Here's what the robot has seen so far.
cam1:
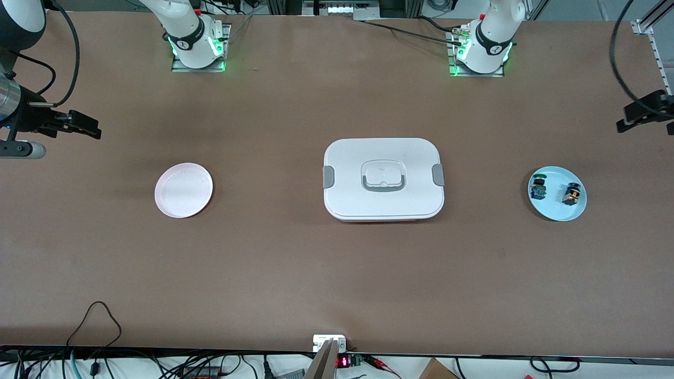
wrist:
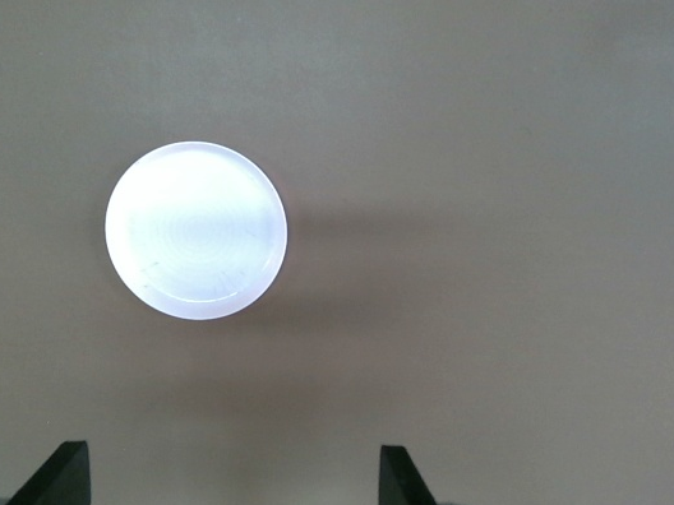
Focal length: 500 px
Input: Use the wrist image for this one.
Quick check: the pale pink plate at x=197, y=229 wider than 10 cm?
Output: yes
